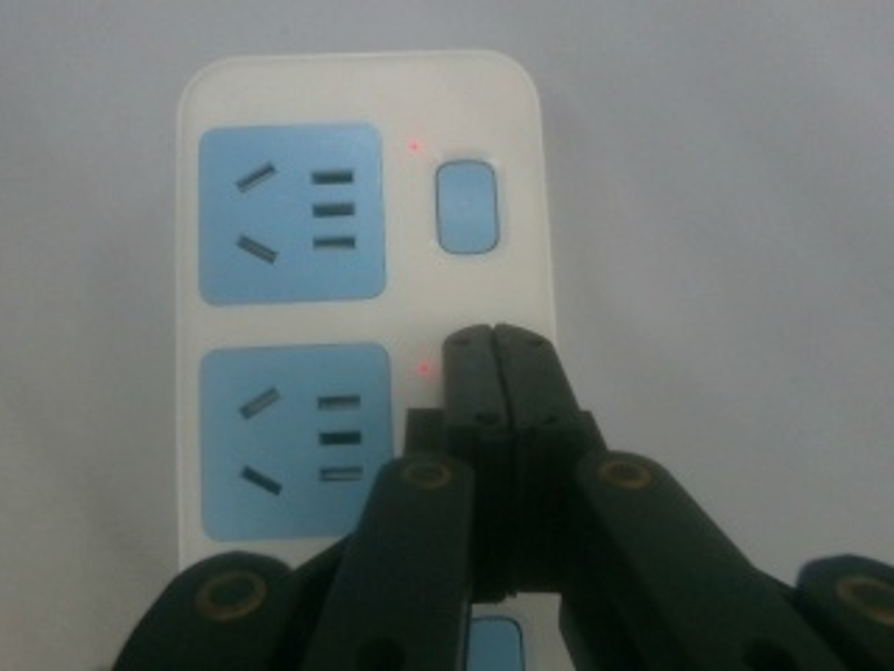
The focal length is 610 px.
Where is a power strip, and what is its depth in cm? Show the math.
Position in the image: (361, 222)
Edge pixels: (177, 307), (551, 307)
Apparent size = 551 - 177 = 374 px
Real size ~ 6.9 cm
Distance from the camera = focal length * real size / apparent size = 610 * 6.9 / 374 = 11.3 cm
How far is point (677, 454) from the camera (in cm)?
14.1
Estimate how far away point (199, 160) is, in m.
0.114
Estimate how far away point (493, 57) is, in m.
0.119
